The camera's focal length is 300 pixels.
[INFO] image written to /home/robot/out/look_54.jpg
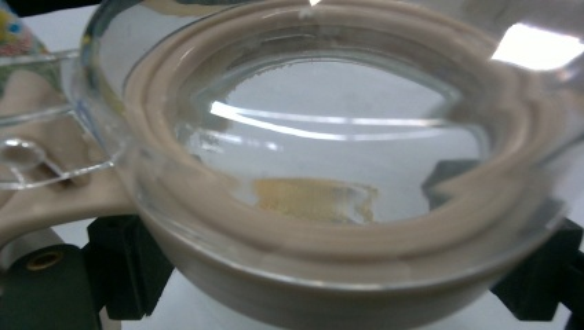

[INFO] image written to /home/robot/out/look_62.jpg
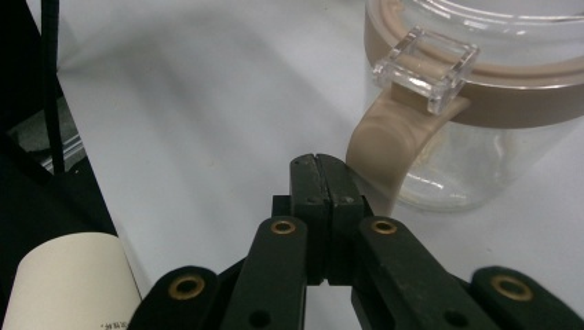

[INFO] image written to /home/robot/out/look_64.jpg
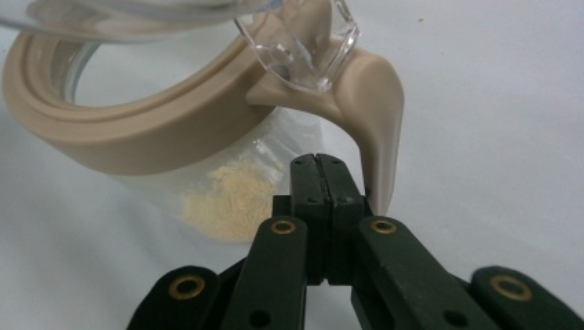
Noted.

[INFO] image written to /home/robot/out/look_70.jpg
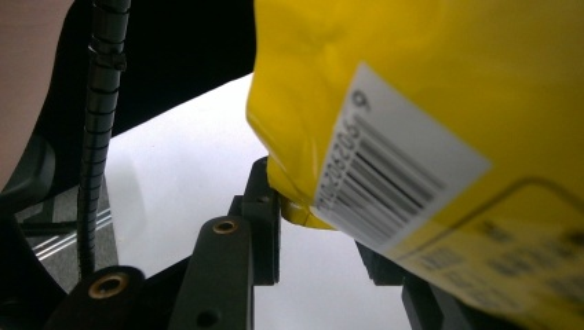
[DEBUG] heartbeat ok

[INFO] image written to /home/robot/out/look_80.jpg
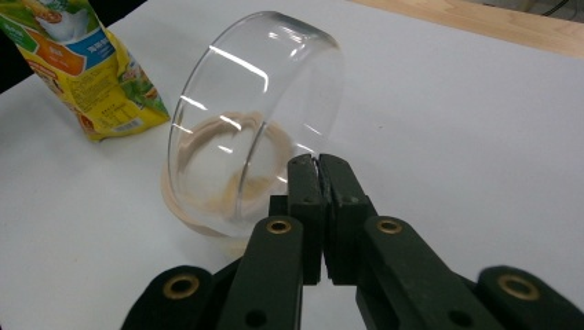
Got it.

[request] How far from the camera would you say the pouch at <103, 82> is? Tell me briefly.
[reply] Approximately 282 millimeters.
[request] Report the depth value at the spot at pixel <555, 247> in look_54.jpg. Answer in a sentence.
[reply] The spot at pixel <555, 247> in look_54.jpg sits about 65 millimeters away.
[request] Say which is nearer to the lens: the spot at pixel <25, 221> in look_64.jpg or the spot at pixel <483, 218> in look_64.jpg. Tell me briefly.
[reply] The spot at pixel <483, 218> in look_64.jpg is closer.
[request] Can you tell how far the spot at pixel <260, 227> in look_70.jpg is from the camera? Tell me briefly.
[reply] I'd estimate 85 millimeters.
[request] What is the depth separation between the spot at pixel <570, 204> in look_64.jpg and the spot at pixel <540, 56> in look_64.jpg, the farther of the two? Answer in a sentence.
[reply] The spot at pixel <540, 56> in look_64.jpg is 34 millimeters farther back.
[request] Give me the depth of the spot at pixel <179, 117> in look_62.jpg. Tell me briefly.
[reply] Roughly 217 millimeters.
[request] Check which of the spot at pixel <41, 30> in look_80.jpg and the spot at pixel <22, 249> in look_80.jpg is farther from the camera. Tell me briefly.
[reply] That would be the spot at pixel <22, 249> in look_80.jpg.
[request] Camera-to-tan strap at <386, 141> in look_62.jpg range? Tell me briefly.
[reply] Its depth is about 86 millimeters.
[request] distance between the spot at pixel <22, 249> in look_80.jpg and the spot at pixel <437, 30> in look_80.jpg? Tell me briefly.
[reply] About 486 millimeters, straight-line.
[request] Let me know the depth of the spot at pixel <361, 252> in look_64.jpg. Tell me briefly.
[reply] Approximately 67 millimeters.
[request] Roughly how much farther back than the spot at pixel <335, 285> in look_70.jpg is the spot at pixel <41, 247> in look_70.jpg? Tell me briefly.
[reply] Just about 894 millimeters.
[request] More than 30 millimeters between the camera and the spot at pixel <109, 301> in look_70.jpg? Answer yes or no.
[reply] Yes.
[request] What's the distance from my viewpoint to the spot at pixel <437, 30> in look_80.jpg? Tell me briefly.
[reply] Its depth is about 337 millimeters.
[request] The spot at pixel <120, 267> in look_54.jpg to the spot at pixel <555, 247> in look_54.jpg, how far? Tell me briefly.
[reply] ~95 millimeters
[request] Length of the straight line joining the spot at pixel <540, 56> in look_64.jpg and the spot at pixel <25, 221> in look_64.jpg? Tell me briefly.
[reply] Approximately 297 millimeters.
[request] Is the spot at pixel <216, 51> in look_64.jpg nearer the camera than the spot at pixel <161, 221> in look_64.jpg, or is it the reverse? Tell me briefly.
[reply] the spot at pixel <161, 221> in look_64.jpg
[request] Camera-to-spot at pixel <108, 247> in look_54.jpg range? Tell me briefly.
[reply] I'd estimate 63 millimeters.
